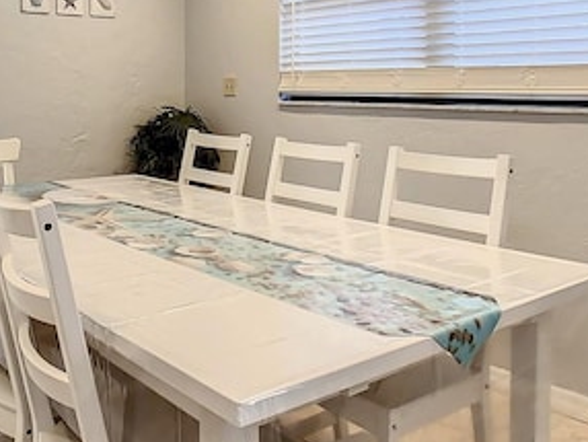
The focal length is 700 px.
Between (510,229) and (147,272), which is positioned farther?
(510,229)

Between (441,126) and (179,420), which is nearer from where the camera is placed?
(179,420)

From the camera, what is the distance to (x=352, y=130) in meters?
3.30

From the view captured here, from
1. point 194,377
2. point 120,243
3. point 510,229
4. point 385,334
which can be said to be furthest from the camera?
point 510,229

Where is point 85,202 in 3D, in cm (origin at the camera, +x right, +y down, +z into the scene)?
(-74, -7, 244)

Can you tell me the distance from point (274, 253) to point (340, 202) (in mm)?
638

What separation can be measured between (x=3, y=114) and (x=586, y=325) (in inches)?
113

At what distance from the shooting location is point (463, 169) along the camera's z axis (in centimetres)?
208

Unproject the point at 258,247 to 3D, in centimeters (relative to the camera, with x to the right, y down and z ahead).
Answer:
(-10, 6, 185)

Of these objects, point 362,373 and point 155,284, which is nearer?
point 362,373

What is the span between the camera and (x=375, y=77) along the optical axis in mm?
3168

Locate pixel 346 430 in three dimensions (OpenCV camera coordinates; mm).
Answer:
(137, 579, 2117)

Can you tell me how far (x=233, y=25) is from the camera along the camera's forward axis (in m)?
3.82

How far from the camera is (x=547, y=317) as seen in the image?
65.9 inches

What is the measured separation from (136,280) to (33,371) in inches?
12.1

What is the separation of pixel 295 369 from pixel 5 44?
3.01 metres

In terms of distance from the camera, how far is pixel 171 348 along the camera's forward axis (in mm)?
1144

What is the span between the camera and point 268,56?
3.66 meters

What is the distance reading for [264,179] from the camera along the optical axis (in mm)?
3794

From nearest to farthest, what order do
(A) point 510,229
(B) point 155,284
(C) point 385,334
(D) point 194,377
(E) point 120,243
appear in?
(D) point 194,377 < (C) point 385,334 < (B) point 155,284 < (E) point 120,243 < (A) point 510,229

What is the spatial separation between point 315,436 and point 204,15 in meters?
2.76

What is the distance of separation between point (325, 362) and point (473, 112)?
1.94 m

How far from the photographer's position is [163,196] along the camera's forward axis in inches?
102
